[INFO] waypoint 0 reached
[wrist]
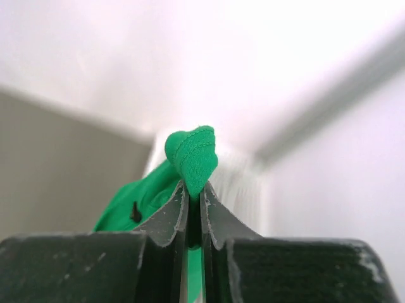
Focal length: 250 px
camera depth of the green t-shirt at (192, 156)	13 centimetres
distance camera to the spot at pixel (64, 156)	54 centimetres
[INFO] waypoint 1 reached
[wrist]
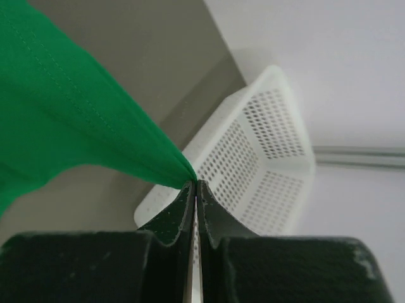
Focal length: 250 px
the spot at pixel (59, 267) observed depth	3 centimetres
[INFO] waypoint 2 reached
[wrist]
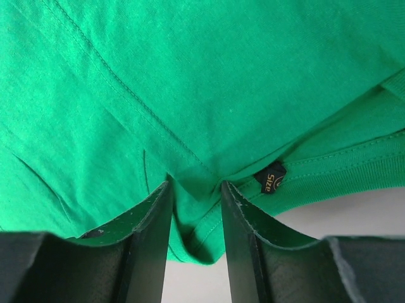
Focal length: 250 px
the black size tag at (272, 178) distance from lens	13 centimetres
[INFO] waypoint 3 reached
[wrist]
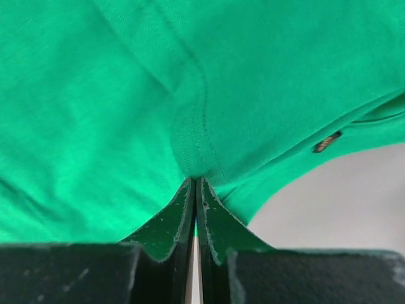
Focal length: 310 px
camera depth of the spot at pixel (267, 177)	20 centimetres
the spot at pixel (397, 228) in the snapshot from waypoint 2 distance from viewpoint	12 centimetres
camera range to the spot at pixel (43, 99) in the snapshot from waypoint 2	17 centimetres
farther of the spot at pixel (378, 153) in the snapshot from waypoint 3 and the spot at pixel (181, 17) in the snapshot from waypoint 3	the spot at pixel (378, 153) in the snapshot from waypoint 3
